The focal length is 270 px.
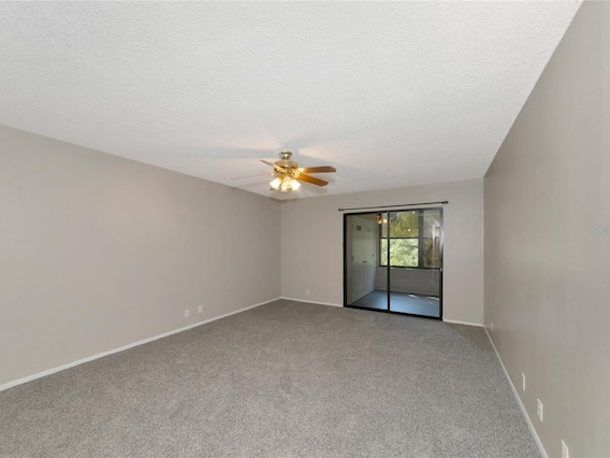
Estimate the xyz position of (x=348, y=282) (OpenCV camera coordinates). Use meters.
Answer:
(0.92, 1.14, 5.93)

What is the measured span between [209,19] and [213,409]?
2726 millimetres

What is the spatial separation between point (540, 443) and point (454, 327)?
9.17 feet

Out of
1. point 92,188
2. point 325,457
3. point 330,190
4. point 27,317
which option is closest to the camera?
point 325,457

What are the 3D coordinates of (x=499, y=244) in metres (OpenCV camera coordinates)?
(2.27, 0.18, 3.33)

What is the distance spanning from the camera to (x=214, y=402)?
92.1 inches

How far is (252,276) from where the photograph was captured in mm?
5629

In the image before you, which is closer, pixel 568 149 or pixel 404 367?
pixel 568 149

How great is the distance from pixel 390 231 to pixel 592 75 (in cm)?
435

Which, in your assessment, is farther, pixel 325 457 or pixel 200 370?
pixel 200 370

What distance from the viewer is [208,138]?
9.09 feet

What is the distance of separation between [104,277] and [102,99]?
218 centimetres

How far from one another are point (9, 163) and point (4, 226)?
60 centimetres

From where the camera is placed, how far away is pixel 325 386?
8.75ft

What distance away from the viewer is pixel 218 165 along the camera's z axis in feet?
12.0

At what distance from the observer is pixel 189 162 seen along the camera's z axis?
3610 mm

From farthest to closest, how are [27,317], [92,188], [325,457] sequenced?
[92,188]
[27,317]
[325,457]

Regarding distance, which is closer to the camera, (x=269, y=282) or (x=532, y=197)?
(x=532, y=197)

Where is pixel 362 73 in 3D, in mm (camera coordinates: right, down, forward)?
(366, -1005, 1791)

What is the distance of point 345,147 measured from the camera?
3133 mm

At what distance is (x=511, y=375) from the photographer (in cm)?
269

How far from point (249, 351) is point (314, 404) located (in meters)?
1.34

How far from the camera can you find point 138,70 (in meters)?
1.69
